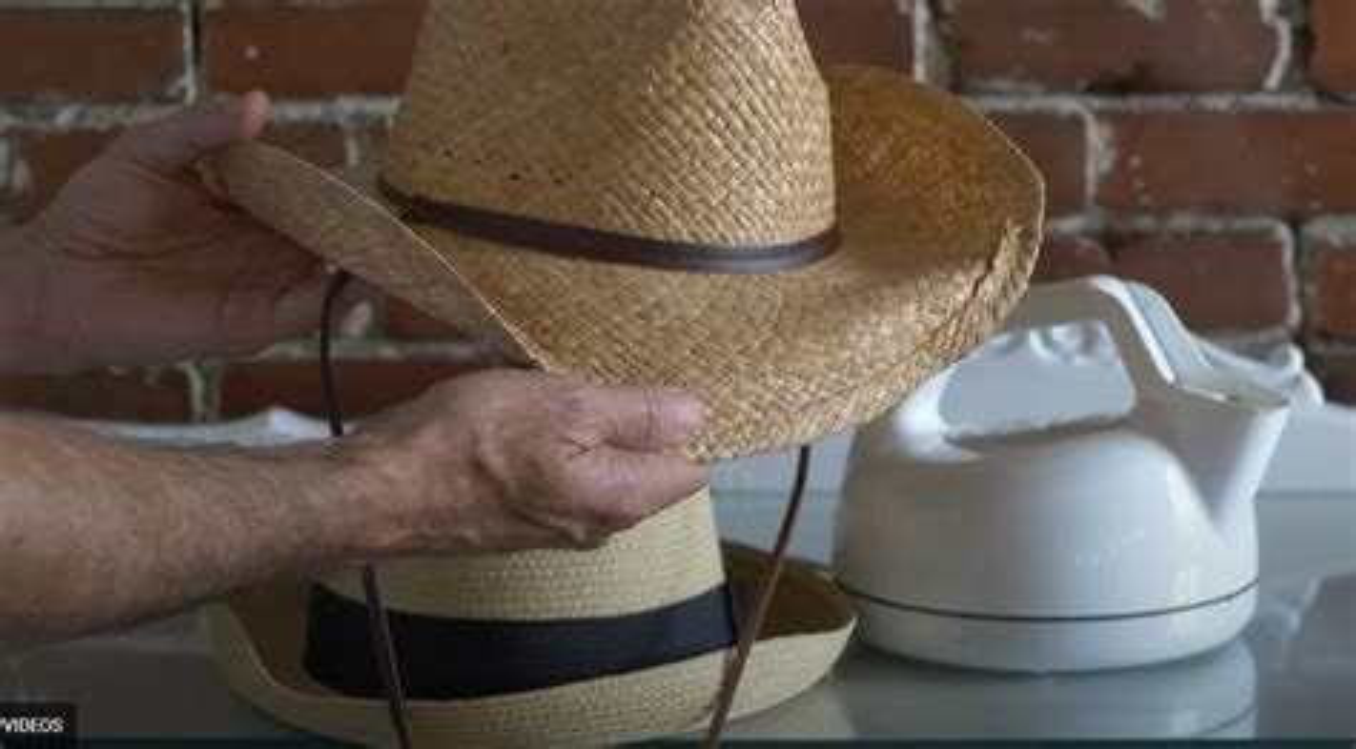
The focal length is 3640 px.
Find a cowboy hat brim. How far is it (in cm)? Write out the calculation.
Pixel: (725, 324)
Opposite edges: (227, 198), (1034, 261)
Size in the image = √((1034 - 227)² + (261 - 198)²) = 809 px
Actual size ≈ 35.4 cm
Depth = focal length × actual size / size in the image = 3640 × 35.4 / 809 = 159.3 cm
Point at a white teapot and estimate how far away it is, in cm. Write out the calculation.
Pixel: (1062, 513)
Opposite edges: (845, 587), (1285, 415)
Size in the image = √((1285 - 845)² + (587 - 415)²) = 472 px
Actual size ≈ 22.9 cm
Depth = focal length × actual size / size in the image = 3640 × 22.9 / 472 = 176.6 cm
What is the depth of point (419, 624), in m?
1.70
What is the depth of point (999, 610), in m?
1.75
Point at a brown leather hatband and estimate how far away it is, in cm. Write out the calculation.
Pixel: (613, 241)
Opposite edges: (384, 195), (831, 253)
Size in the image = √((831 - 384)² + (253 - 195)²) = 451 px
Actual size ≈ 19.7 cm
Depth = focal length × actual size / size in the image = 3640 × 19.7 / 451 = 159.0 cm
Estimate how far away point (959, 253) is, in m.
1.67
